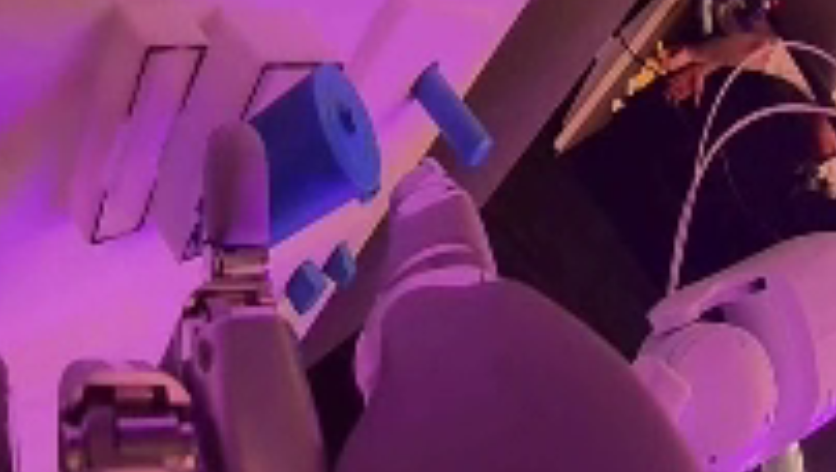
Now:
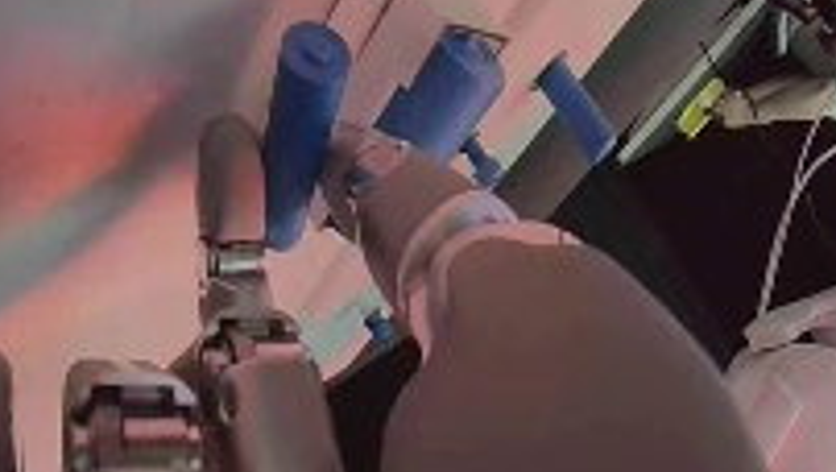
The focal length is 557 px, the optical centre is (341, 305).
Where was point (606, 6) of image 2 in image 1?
[480, 12]
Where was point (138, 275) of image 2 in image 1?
[17, 321]
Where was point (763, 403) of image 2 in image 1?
[667, 383]
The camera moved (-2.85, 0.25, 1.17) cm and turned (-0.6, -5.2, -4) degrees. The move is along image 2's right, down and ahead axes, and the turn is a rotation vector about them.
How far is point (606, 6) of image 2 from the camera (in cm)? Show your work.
Same point in image 1: (480, 12)
Lens distortion: too large to triangulate
Depth by eye ≈ 24.0 cm
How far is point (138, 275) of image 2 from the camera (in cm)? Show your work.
Same point in image 1: (17, 321)
Lens distortion: too large to triangulate
Depth by eye ≈ 15.4 cm
